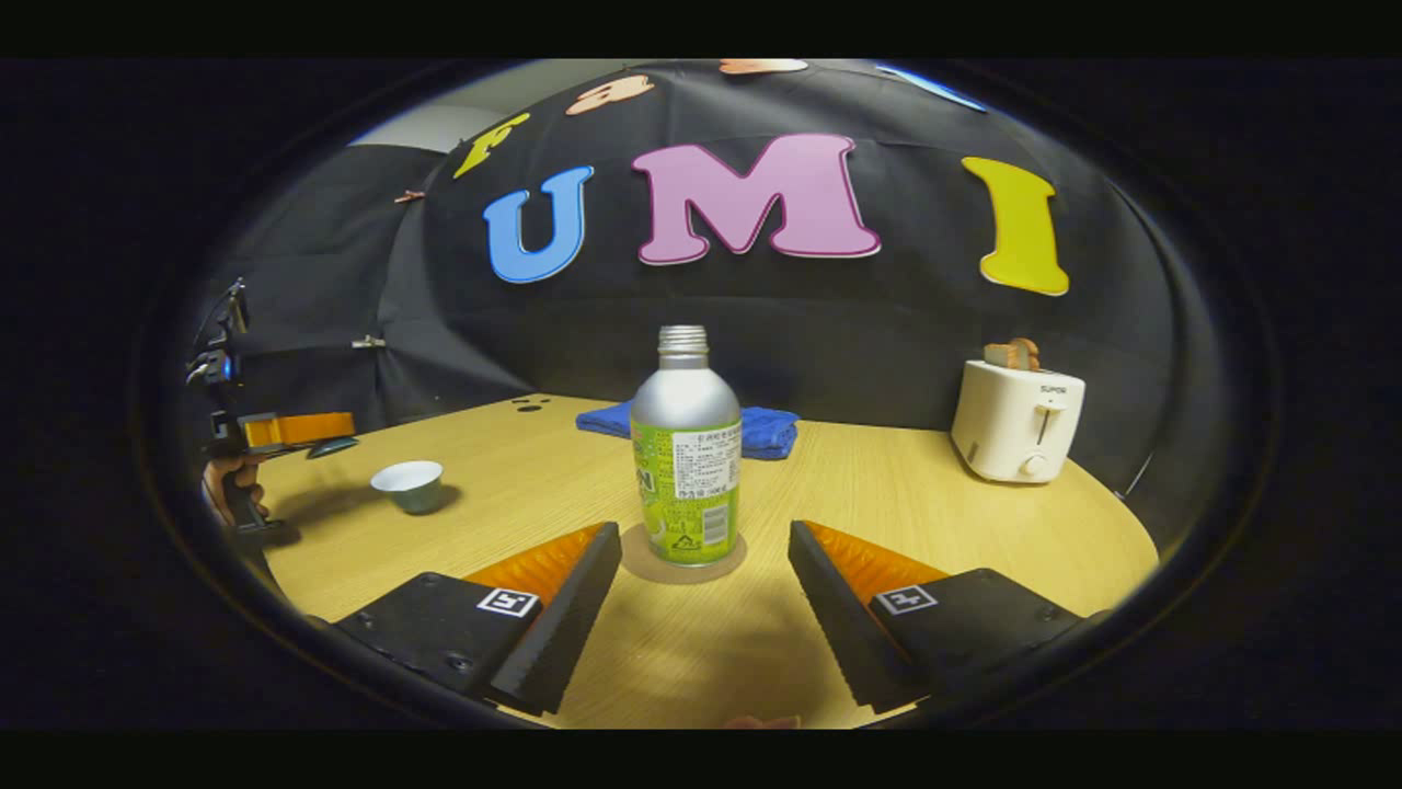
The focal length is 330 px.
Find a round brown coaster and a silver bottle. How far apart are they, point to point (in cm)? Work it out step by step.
Round brown coaster: at (640, 562), depth ≈ 20.8 cm
Silver bottle: at (684, 401), depth ≈ 17.9 cm
Difference in the image plane ≈ 12.8 cm
Depth difference = 20.8 − 17.9 = 2.9 cm
Total distance = √(difference in the image plane² + depth difference²) = √(12.8² + 2.9²) = 13.1 cm
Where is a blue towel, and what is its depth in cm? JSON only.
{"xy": [767, 425], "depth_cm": 43.6}
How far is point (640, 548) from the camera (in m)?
0.223
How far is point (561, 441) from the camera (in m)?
0.429
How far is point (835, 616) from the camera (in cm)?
8.1
